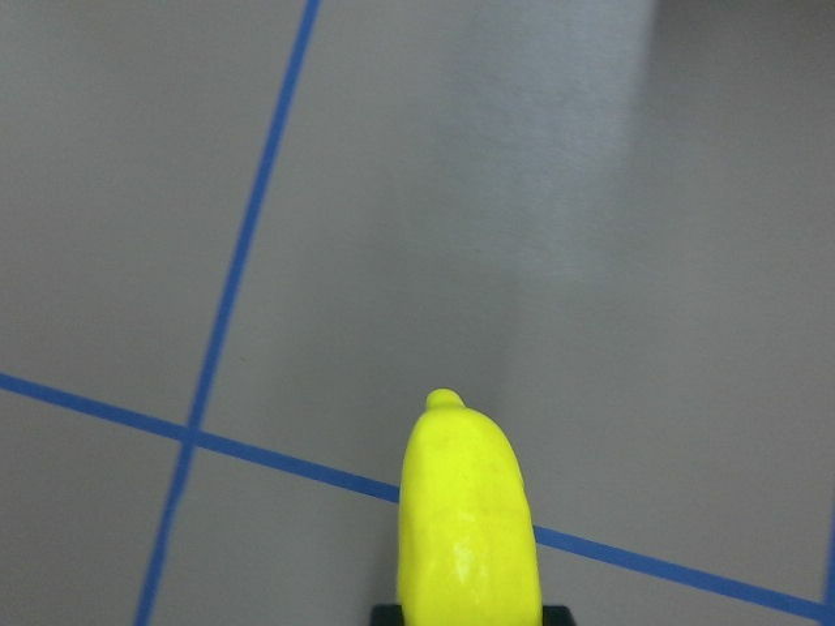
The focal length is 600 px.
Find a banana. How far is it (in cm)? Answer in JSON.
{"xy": [467, 573], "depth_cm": 14.9}
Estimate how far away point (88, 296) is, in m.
0.417
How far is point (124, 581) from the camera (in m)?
0.389
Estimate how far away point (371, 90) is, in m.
0.420
